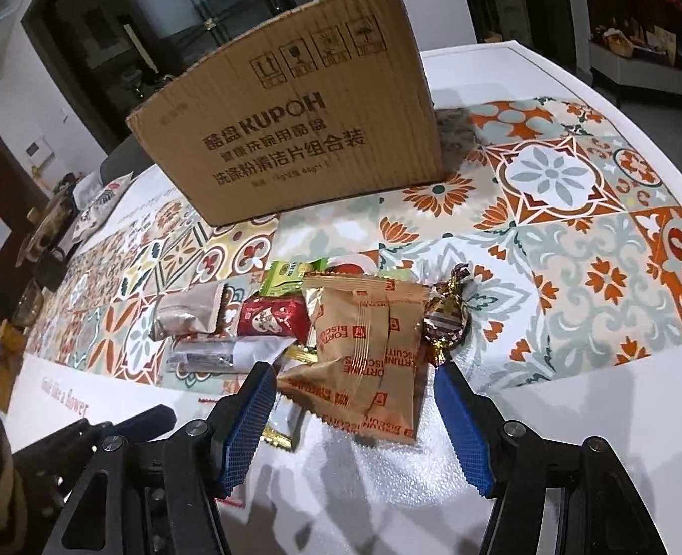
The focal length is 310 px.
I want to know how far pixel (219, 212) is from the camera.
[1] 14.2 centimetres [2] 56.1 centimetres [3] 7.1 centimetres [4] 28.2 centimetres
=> [4] 28.2 centimetres
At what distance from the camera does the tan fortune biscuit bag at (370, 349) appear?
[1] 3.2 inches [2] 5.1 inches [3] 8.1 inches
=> [2] 5.1 inches
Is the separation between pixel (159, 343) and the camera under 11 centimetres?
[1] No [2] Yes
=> [1] No
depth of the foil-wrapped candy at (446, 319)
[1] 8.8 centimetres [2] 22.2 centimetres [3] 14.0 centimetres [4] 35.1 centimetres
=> [3] 14.0 centimetres
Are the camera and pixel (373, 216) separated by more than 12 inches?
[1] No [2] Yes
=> [1] No
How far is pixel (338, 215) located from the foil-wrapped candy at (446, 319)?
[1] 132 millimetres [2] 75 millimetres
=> [1] 132 millimetres
